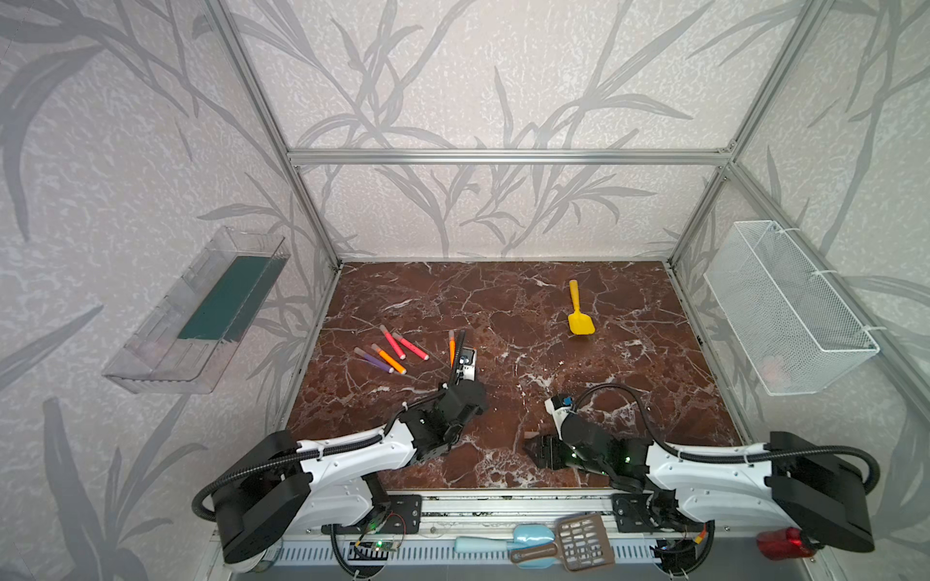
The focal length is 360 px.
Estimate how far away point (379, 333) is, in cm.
104.8
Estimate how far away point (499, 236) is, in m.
1.213
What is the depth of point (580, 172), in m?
1.033
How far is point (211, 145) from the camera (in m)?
0.733
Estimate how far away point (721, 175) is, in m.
0.997
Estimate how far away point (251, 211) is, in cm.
86.4
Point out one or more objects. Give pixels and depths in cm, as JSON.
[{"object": "orange highlighter lone", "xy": [401, 369], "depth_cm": 96.5}, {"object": "purple highlighter", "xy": [359, 352], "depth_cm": 100.1}, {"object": "white wire basket", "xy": [788, 343], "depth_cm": 78.4}, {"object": "yellow plastic scoop", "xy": [580, 323], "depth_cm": 106.0}, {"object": "brown slotted litter scoop", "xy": [583, 543], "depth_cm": 72.4}, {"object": "aluminium front rail", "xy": [446, 510], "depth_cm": 76.5}]
